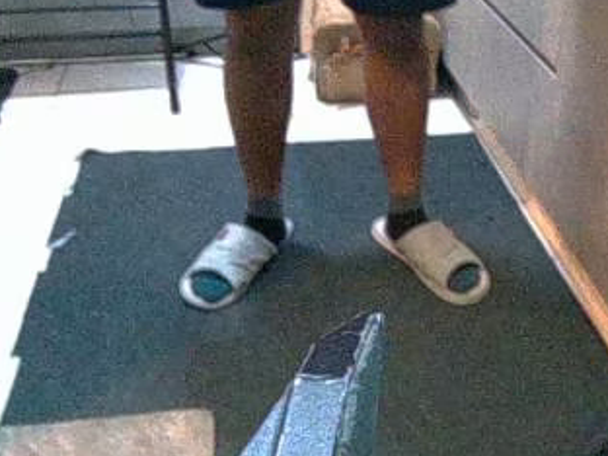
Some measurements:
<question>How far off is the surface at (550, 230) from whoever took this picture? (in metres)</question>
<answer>1.356 metres</answer>
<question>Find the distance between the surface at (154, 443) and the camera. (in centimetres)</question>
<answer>106.9 centimetres</answer>
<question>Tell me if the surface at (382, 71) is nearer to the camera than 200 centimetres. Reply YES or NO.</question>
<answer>YES</answer>
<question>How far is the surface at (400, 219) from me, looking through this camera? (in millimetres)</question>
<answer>1341 millimetres</answer>
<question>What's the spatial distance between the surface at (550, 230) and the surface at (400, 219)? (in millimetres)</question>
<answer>268 millimetres</answer>
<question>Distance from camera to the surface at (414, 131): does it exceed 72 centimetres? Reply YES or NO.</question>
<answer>YES</answer>
